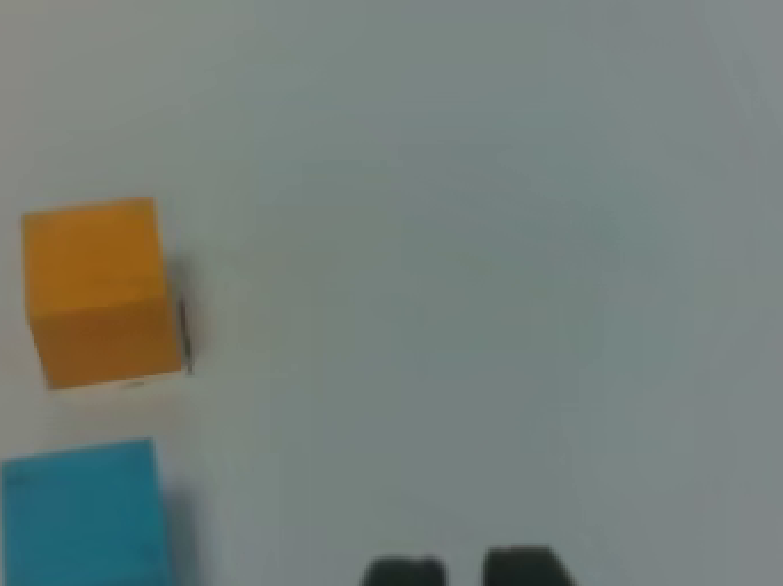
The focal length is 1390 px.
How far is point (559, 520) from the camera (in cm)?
41.5
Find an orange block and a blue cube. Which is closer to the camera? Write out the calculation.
Orange block: pixel (97, 305), depth ~ 41.0 cm
Blue cube: pixel (88, 561), depth ~ 35.9 cm
Depths: 35.9 < 41.0
Closer: blue cube
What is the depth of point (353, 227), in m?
0.487
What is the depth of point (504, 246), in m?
0.484
